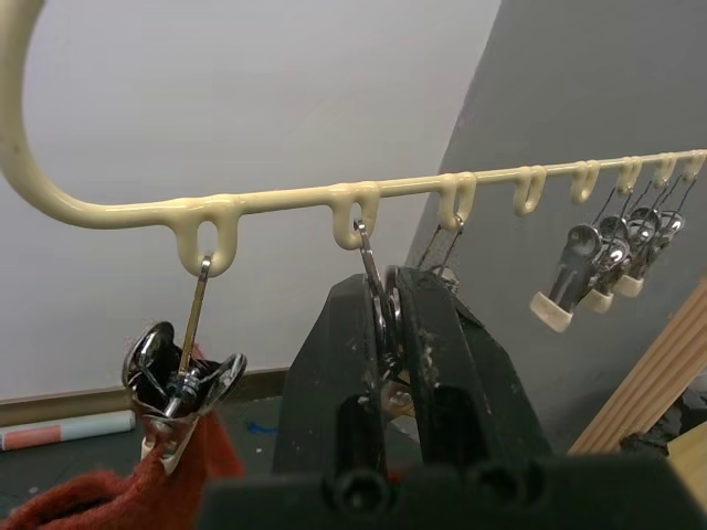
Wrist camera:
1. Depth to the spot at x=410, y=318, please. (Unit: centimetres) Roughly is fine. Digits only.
8
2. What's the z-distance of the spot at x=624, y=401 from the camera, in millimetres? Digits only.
450
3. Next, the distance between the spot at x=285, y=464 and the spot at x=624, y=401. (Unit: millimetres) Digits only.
499
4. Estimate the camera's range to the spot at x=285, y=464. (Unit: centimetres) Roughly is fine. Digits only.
6
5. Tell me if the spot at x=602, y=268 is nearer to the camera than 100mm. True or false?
false
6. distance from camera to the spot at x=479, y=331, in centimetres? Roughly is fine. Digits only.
8
